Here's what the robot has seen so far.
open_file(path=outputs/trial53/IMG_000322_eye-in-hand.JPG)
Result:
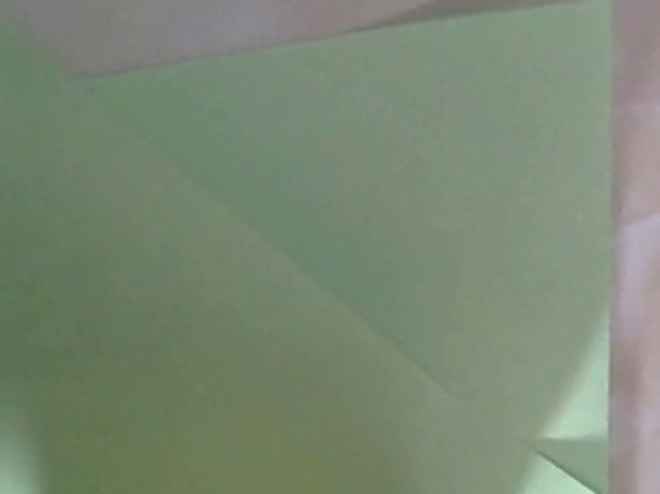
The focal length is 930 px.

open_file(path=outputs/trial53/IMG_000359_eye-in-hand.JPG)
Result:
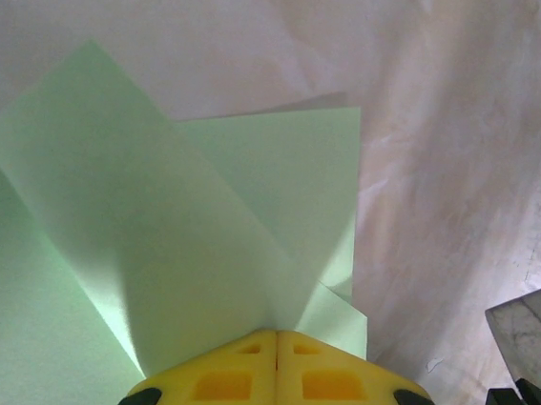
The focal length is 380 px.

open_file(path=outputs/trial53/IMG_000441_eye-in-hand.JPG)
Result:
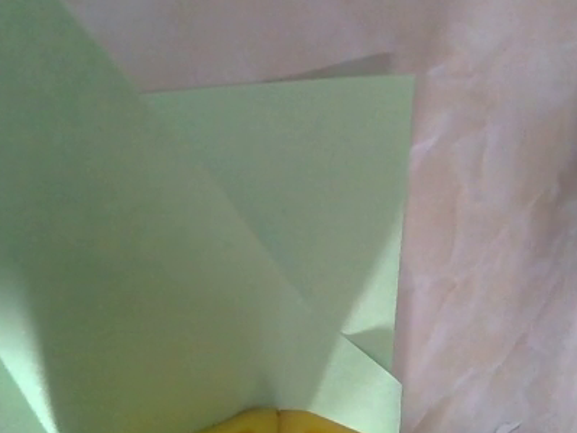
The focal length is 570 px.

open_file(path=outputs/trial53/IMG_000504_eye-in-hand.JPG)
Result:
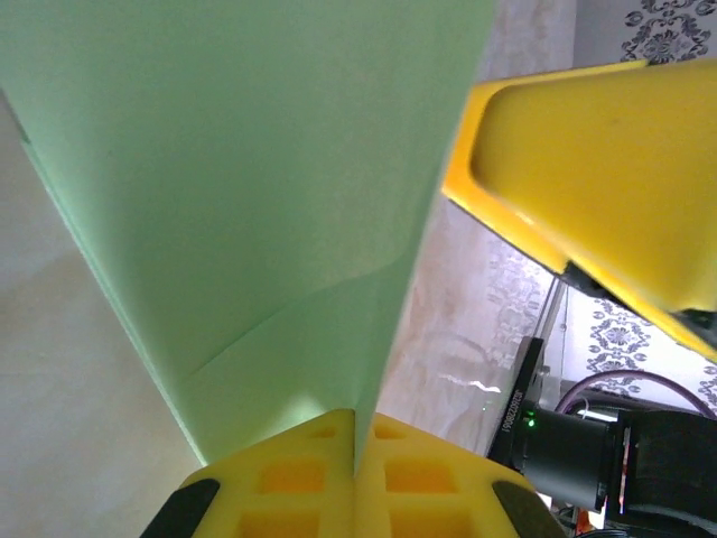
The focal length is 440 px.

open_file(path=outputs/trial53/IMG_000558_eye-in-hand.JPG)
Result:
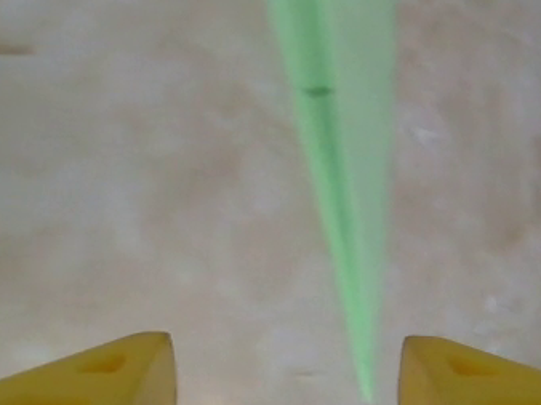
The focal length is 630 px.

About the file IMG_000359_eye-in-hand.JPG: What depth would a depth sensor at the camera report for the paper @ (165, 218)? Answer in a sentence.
The paper @ (165, 218) appears at a camera distance of 6.8 cm.
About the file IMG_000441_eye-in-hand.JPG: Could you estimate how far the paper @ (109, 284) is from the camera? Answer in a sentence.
The range from the camera to the paper @ (109, 284) is 6.9 cm.
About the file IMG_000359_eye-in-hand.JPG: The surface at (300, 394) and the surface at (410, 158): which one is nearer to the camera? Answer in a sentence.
Out of the surface at (300, 394) and the surface at (410, 158), closest to the camera is the surface at (300, 394).
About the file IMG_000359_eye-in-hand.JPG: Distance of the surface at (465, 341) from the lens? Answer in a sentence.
Along the camera's viewing axis, the surface at (465, 341) is 18.5 cm out.
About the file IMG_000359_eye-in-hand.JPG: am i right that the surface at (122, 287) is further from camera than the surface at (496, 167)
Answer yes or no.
no
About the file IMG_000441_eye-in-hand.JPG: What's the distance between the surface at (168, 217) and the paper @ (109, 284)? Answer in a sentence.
The direct distance between the surface at (168, 217) and the paper @ (109, 284) works out to 1.1 cm.
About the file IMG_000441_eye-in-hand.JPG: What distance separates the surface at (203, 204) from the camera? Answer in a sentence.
The surface at (203, 204) has a depth from the camera of 7.5 cm.
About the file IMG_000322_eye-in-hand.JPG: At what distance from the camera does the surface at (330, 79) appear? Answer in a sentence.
The distance between the lens and the surface at (330, 79) is 7.5 cm.
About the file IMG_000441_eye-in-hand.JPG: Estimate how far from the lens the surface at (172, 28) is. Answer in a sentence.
The distance from the camera to the surface at (172, 28) is 6.6 cm.
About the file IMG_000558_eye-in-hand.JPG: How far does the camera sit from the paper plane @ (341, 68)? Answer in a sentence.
The camera depth at the paper plane @ (341, 68) is 20.1 cm.
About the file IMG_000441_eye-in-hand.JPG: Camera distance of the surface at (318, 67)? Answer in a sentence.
The depth of the surface at (318, 67) is 8.3 cm.
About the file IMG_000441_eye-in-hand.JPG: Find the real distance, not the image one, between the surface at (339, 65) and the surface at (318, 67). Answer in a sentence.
The 3D distance between the surface at (339, 65) and the surface at (318, 67) comes to 0.4 cm.
